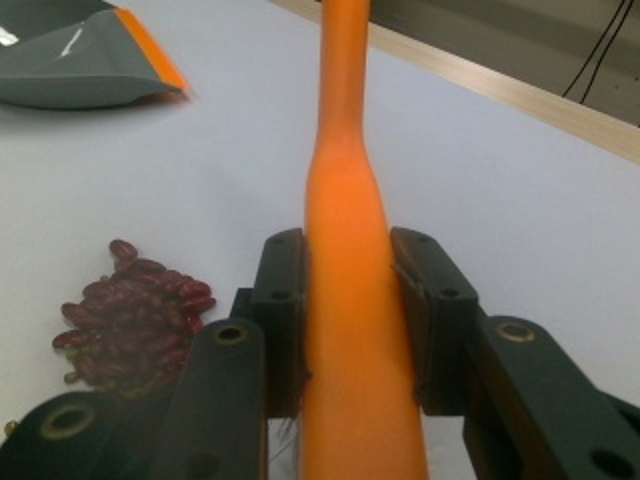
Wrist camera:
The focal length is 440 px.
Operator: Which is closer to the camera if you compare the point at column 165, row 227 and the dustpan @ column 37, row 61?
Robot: The closer one is the point at column 165, row 227.
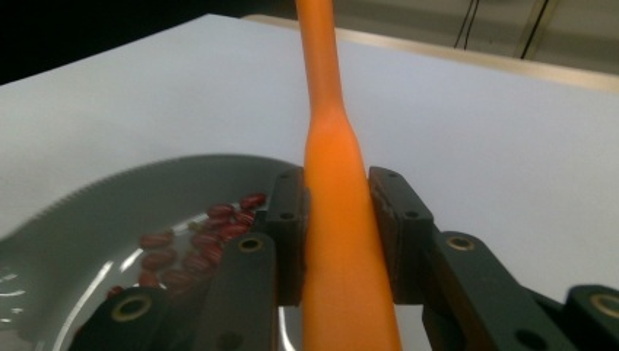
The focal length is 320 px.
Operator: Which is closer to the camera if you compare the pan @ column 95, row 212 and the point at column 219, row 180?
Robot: The closer one is the pan @ column 95, row 212.
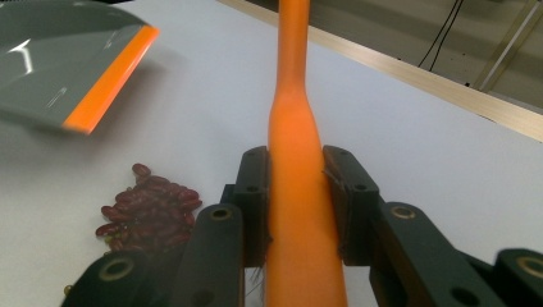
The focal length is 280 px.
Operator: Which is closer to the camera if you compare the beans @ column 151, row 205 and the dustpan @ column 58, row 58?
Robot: The closer one is the beans.
